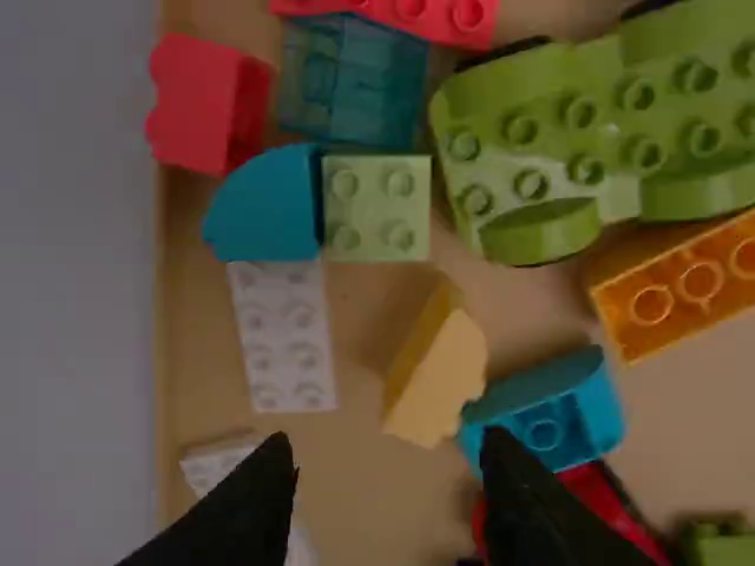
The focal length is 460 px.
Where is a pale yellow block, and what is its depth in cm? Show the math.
Location: (437, 375)
Endpoints: (400, 348), (479, 393)
Span in pixels = sqrt((479 - 400)**2 + (393 - 348)**2) = 91 px
Physical span ~ 3.1 cm
Depth = focal length * physical span / span in pixels = 460 * 3.1 / 91 = 15.7 cm
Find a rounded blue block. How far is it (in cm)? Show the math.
Location: (269, 211)
Endpoints: (211, 202), (321, 202)
Span in pixels = 321 - 211 = 110 px
Physical span ~ 3.1 cm
Depth = focal length * physical span / span in pixels = 460 * 3.1 / 110 = 13.0 cm
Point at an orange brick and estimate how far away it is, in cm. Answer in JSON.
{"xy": [684, 289], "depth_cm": 14.4}
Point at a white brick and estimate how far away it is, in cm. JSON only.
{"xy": [284, 336], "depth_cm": 16.8}
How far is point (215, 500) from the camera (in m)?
0.07
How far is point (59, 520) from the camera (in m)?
0.22
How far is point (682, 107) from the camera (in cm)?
12.4
